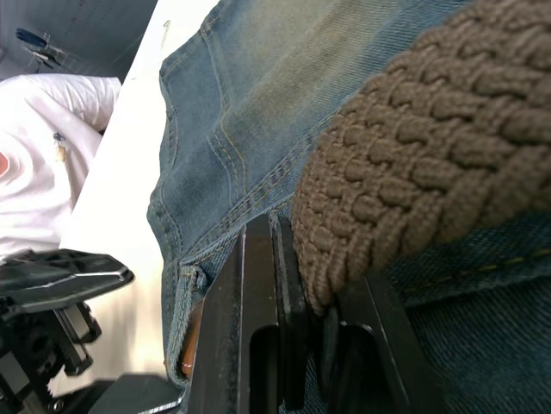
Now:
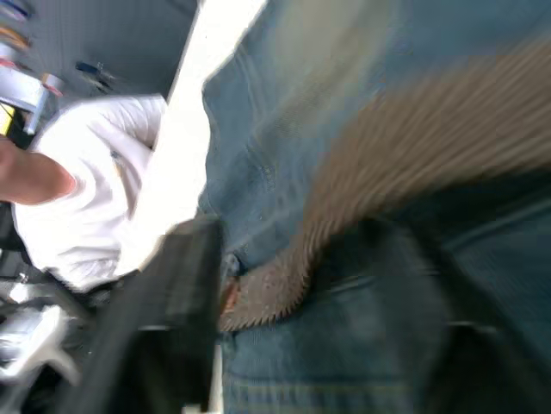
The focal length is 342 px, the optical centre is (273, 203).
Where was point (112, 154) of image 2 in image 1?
[55, 136]
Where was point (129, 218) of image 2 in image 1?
[72, 208]
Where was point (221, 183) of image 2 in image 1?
[180, 180]
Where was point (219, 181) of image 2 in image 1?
[177, 176]
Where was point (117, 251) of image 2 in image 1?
[57, 243]
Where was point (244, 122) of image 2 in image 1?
[211, 112]
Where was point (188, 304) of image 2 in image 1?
on the gripper
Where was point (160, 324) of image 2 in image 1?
on the gripper
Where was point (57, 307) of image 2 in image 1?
out of view
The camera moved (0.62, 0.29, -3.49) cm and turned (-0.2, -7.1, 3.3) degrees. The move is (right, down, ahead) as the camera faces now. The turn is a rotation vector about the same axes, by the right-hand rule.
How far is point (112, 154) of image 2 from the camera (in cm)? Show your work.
Same point in image 1: (55, 136)
Lens distortion: small
Without the rotation = (55, 136) rotated by (0.2, 7.1, -3.3) degrees = (107, 150)
Disparity in x = 107 − 112 = -5 px, too small to triangulate
Estimated depth ≈ 82.9 cm
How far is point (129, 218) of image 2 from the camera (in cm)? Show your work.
Same point in image 1: (72, 208)
Lens distortion: small
Without the rotation = (72, 208) rotated by (0.2, 7.1, -3.3) degrees = (126, 216)
Disparity in x = 126 − 129 = -3 px, too small to triangulate
Estimated depth ≈ 82.5 cm
